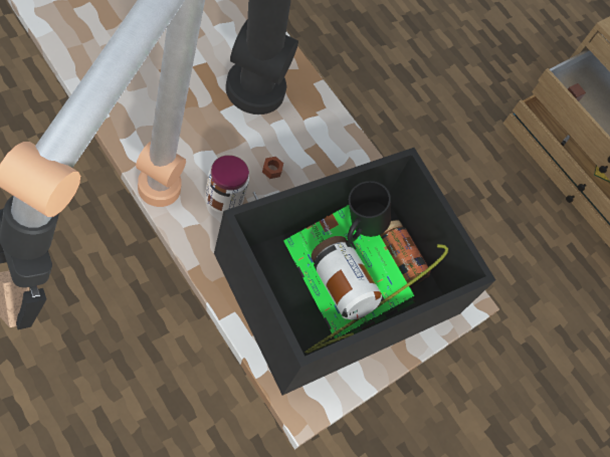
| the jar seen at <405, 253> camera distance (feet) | 4.7 |
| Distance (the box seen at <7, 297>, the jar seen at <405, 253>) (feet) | 2.3 |
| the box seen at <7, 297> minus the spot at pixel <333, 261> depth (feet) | -0.7 |
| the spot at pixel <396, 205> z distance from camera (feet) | 5.1 |
